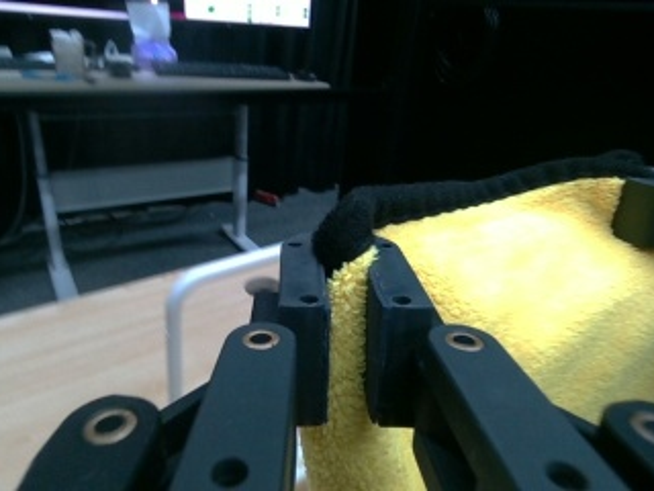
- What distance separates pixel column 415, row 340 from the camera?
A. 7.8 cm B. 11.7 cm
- A.
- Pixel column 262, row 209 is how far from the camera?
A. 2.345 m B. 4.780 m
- A.
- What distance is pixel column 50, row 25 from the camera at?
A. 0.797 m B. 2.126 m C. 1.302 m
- C.
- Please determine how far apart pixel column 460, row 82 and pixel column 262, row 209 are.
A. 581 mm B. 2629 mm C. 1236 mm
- C.
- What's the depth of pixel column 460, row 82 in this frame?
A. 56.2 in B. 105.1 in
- A.
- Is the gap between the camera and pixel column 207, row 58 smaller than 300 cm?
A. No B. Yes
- B.
